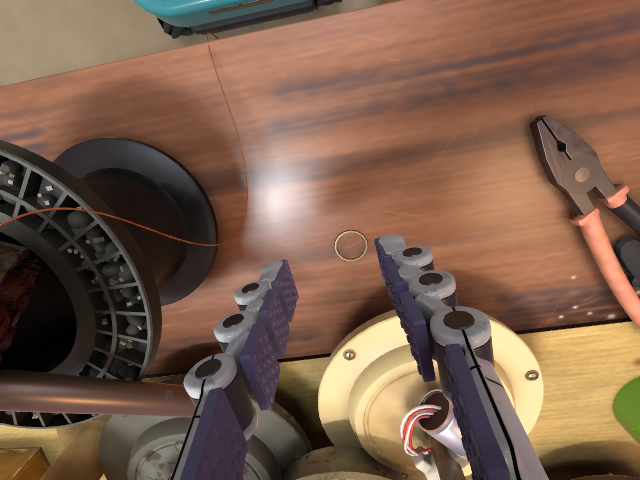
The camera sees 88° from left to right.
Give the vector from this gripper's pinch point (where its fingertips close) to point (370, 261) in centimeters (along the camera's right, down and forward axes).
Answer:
(3.4, -0.3, 12.1)

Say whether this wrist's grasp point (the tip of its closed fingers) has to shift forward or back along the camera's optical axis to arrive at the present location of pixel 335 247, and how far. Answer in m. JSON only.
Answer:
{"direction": "forward", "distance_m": 0.115}

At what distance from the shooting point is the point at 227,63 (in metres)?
0.223

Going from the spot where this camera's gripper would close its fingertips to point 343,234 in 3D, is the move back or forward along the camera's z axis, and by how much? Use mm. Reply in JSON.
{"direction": "forward", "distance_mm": 111}

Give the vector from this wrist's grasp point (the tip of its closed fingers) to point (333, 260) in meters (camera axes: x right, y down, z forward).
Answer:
(0.004, -0.004, 0.122)

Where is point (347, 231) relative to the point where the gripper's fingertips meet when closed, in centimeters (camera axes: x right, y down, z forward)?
(1.5, -2.8, 11.0)

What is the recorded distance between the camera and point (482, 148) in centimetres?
23.6

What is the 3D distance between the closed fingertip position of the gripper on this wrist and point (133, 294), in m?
0.094

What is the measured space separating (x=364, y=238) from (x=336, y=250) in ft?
0.080

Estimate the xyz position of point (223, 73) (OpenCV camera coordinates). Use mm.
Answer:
(-66, -114, 225)

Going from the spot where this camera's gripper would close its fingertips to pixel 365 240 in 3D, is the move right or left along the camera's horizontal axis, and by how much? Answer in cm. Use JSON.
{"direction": "right", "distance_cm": 2.9}

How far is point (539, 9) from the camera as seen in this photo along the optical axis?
206 millimetres

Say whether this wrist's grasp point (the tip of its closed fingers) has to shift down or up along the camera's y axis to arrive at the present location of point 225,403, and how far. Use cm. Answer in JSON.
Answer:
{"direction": "down", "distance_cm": 2.2}

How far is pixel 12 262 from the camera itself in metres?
0.117

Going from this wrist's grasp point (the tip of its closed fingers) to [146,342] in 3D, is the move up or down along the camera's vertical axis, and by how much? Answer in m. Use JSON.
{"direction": "down", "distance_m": 0.028}

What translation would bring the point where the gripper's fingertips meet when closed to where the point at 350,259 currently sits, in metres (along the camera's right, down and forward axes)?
(0.018, -0.005, 0.119)

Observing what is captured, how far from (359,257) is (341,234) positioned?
2.4cm

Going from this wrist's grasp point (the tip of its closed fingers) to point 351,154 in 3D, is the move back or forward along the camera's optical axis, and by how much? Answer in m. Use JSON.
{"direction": "forward", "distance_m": 0.093}

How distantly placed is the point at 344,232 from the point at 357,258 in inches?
0.97

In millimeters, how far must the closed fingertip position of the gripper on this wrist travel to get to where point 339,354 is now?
115
